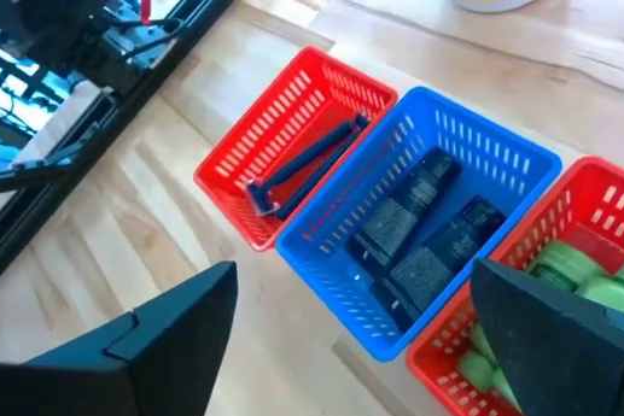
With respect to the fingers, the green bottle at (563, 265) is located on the right.
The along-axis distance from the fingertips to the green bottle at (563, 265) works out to 10.3 centimetres.
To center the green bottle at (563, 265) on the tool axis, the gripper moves 12.4 centimetres right and 4.9 centimetres down.
